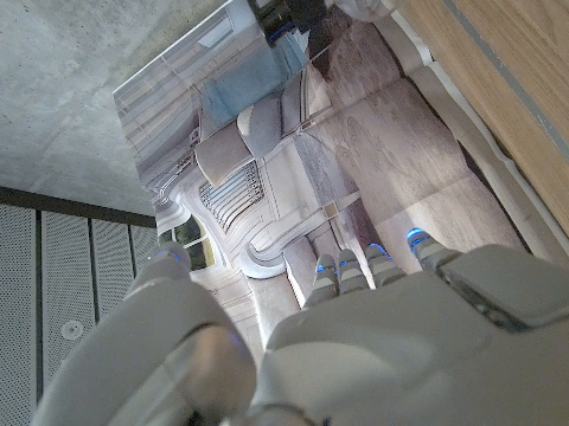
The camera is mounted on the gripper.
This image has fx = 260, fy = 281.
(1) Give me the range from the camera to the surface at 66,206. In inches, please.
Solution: 56.2
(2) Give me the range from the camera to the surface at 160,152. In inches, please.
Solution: 38.0
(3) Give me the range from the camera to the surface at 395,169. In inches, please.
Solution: 17.0
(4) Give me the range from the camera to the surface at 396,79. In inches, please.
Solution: 19.6
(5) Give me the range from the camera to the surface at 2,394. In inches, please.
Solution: 37.5
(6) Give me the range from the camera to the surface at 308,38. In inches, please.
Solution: 28.8
